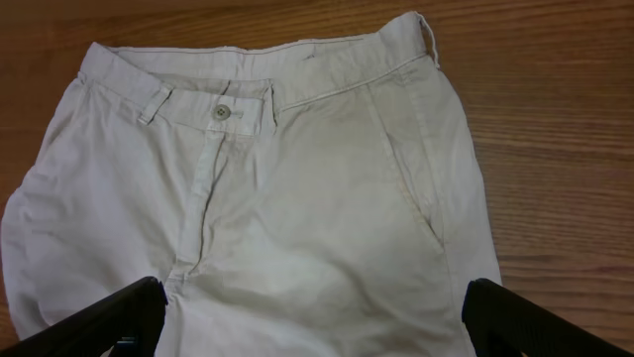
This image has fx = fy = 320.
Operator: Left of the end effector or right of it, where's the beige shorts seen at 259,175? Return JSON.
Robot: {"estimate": "left"}
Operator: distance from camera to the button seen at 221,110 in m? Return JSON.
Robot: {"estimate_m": 0.358}
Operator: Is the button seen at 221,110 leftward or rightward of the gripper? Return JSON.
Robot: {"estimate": "left"}
